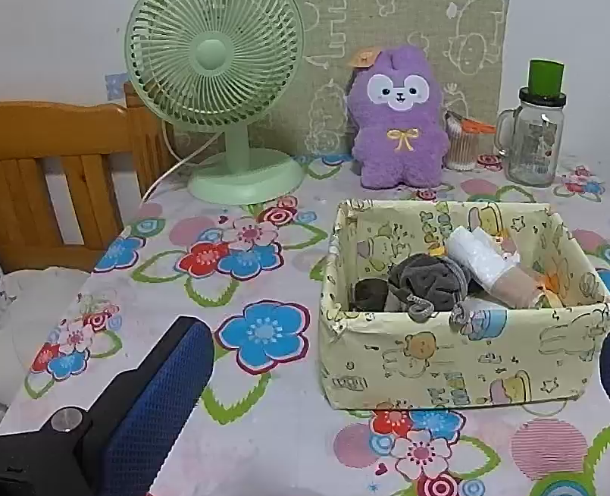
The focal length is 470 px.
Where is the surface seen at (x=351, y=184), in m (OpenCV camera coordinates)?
(0.066, -0.090, 0.663)

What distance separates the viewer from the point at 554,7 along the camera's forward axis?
60.8cm

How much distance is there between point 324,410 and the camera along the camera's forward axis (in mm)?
333

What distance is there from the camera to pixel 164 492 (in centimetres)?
27.6

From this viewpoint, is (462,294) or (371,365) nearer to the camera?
(371,365)

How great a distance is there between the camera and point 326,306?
11.29 inches

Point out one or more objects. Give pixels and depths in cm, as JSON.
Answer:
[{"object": "yellow fabric box", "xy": [461, 360], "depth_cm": 28.2}, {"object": "green desk fan", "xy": [218, 83], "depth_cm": 50.4}, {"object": "green lid", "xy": [546, 78], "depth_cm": 55.1}, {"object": "purple plush toy", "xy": [400, 129], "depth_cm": 61.6}]

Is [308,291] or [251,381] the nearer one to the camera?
[251,381]

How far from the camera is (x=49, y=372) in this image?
1.202ft

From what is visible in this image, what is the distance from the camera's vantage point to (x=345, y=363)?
0.958 feet

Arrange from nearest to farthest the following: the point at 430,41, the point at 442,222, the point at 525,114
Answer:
1. the point at 442,222
2. the point at 525,114
3. the point at 430,41

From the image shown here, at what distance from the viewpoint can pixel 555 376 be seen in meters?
0.29

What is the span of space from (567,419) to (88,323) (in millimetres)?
427

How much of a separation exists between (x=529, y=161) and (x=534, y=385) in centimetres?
42.9

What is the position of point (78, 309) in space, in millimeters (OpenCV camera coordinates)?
(-238, 68, 444)

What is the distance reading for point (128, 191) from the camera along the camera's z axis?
828 millimetres

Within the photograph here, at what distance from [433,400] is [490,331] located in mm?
75

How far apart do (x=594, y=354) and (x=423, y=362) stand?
12.5cm
